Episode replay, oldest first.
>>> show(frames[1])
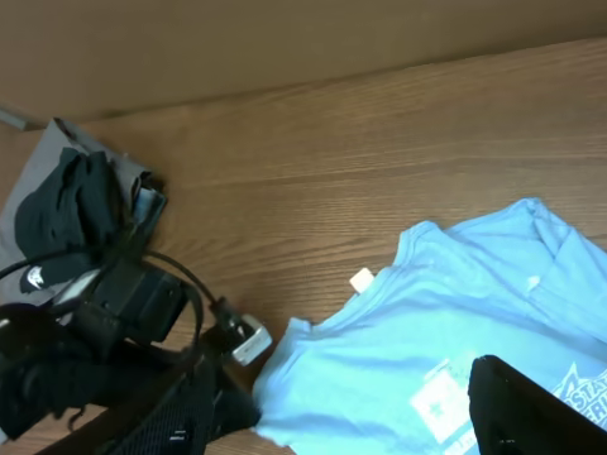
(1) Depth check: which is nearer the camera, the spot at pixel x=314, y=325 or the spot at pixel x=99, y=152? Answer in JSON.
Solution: {"value": "spot at pixel x=314, y=325"}
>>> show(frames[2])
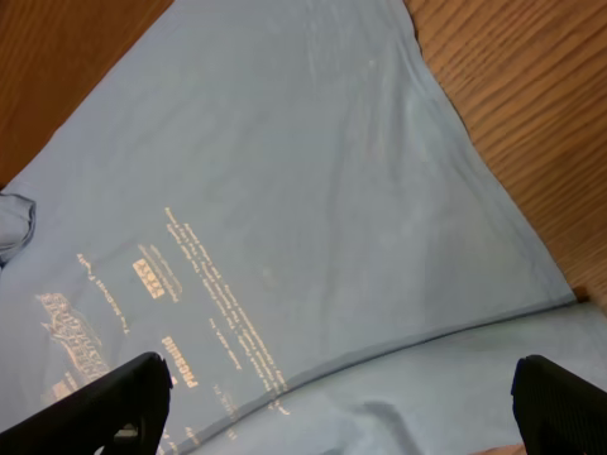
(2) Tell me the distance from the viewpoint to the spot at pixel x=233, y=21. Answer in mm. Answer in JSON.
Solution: {"value_mm": 333}
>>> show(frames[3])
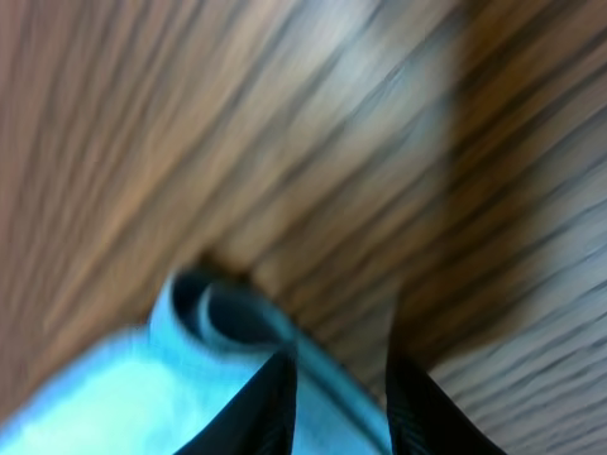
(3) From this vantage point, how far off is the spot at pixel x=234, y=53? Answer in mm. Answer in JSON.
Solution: {"value_mm": 75}
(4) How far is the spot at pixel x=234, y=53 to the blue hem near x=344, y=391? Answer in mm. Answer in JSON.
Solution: {"value_mm": 80}
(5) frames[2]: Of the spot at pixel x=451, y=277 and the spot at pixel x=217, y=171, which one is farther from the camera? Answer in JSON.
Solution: {"value": "spot at pixel x=217, y=171"}
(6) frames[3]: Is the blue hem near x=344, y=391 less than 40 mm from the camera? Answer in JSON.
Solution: {"value": false}
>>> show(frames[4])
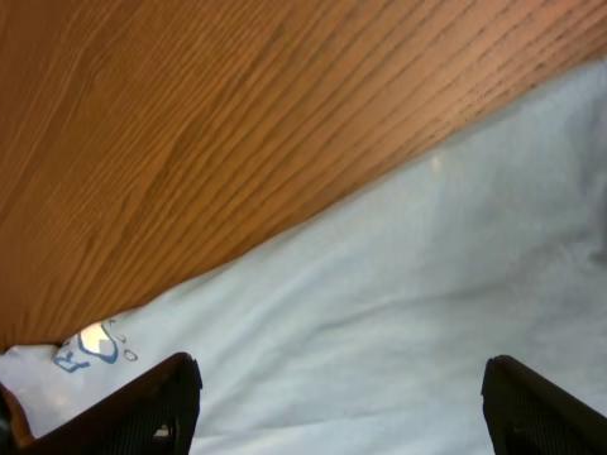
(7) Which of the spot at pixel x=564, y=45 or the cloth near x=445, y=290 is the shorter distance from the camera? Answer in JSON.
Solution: {"value": "spot at pixel x=564, y=45"}
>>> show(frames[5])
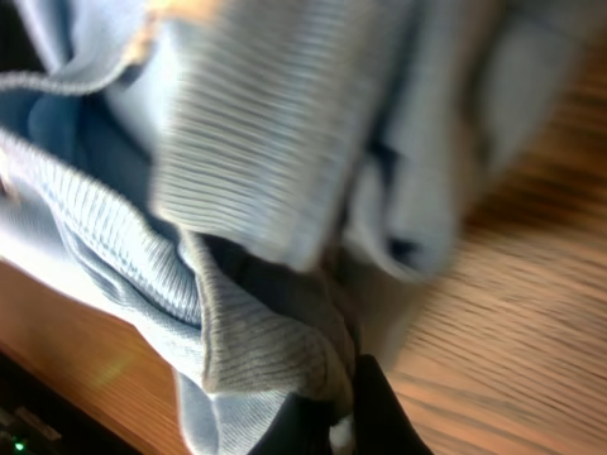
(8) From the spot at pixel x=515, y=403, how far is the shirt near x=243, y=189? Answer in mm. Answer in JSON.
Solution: {"value_mm": 104}
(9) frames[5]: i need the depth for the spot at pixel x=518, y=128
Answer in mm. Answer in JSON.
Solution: {"value_mm": 86}
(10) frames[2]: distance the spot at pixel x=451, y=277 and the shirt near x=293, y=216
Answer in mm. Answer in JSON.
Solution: {"value_mm": 134}
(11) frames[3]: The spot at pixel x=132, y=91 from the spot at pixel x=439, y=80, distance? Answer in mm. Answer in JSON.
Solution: {"value_mm": 60}
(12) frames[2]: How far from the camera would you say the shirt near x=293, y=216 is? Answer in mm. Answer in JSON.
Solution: {"value_mm": 342}
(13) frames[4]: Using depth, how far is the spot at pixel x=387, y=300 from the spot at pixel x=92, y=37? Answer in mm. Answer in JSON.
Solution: {"value_mm": 285}
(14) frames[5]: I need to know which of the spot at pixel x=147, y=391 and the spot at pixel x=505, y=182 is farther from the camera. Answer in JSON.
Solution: {"value": "spot at pixel x=147, y=391"}
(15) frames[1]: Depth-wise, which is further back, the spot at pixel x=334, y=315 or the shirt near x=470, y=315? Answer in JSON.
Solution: {"value": "spot at pixel x=334, y=315"}
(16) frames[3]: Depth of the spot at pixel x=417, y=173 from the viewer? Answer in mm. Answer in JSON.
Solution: {"value_mm": 73}
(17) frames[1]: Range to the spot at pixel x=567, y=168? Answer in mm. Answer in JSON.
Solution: {"value_mm": 434}
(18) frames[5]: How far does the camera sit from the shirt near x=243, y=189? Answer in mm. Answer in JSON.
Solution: {"value_mm": 78}
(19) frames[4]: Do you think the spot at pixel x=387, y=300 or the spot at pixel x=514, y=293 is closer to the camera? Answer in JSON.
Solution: {"value": "spot at pixel x=514, y=293"}
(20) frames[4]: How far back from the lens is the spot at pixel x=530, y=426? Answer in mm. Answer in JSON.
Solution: {"value_mm": 71}
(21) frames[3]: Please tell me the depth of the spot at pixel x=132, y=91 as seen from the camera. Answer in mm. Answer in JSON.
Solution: {"value_mm": 85}
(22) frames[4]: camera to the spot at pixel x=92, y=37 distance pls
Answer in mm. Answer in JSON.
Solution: {"value_mm": 315}
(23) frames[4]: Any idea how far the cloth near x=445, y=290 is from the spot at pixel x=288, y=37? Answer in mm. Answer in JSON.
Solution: {"value_mm": 170}
